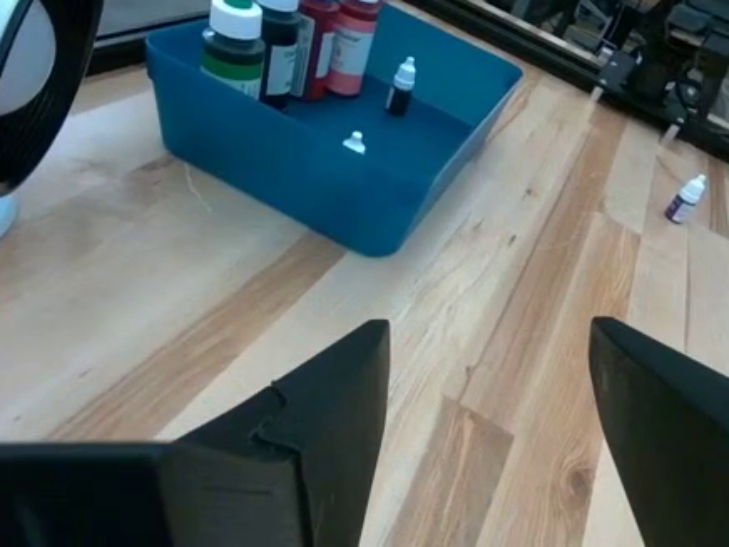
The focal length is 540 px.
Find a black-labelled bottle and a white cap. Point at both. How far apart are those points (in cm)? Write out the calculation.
Black-labelled bottle: pixel (231, 61), depth: about 31.1 cm
White cap: pixel (234, 22), depth: about 29.9 cm
Gap in the image plane: about 1.8 cm
Depth gap = 31.1 - 29.9 = 1.2 cm
Straight-line distance = sqrt(gap in the image plane^2 + depth gap^2) = sqrt(1.8^2 + 1.2^2) = 2.2 cm
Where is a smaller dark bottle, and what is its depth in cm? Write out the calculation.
Pixel: (398, 101)
Edges: (393, 115), (412, 58)
Span in the image = sqrt((412 - 393)^2 + (115 - 58)^2) = 60 px
Real span: about 5.1 cm
Depth = focal length * real span / span in the image = 540 * 5.1 / 60 = 45.9 cm
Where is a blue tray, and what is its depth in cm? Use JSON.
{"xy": [358, 196], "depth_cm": 30.1}
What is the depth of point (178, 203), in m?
0.311
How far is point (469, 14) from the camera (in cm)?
75.6
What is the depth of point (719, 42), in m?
0.451
